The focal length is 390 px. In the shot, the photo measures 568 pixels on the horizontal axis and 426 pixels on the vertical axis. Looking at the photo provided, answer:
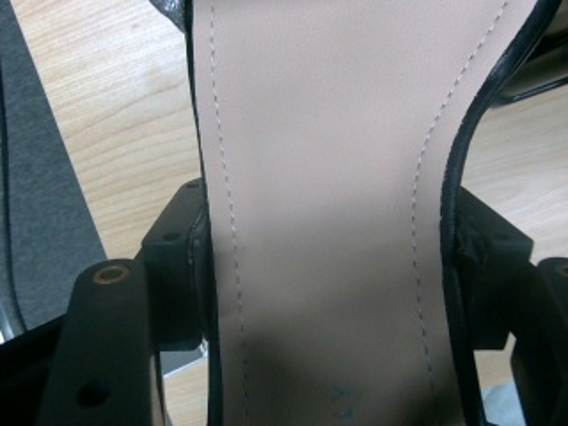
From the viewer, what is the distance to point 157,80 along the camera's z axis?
0.243m

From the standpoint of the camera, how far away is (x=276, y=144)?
0.084 meters

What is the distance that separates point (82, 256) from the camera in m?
0.925

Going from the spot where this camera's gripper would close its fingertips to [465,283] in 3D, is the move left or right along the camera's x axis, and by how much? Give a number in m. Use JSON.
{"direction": "right", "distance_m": 0.028}

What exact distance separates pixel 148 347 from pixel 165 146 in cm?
20.7

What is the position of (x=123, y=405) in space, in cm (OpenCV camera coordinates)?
(-2.1, 2.5, 5.0)

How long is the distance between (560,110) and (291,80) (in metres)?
0.233

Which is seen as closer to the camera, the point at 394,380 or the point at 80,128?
the point at 394,380

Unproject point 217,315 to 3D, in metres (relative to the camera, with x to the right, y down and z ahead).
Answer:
(-0.015, 0.023, 0.086)

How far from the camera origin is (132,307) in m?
0.066

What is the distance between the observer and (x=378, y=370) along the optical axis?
0.272 ft

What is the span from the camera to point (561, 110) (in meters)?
0.237

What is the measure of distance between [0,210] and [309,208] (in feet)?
3.517

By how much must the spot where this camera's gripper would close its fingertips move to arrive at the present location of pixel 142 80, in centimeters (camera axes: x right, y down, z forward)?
(-10.0, -8.5, 13.2)

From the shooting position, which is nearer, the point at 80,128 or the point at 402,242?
the point at 402,242

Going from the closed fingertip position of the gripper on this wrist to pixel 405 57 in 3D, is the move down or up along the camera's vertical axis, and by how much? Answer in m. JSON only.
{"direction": "up", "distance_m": 0.034}

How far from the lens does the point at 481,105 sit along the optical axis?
7.9cm

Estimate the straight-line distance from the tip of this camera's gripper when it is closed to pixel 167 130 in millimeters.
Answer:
169

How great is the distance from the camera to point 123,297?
2.70 inches

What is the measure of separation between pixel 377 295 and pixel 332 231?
1.7 cm

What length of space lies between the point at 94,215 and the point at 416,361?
23.3 cm

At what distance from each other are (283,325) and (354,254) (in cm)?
2.2

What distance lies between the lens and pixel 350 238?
0.274 feet

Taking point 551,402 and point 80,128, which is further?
point 80,128

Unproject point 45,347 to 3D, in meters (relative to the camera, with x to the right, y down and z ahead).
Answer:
(-0.045, 0.025, 0.073)
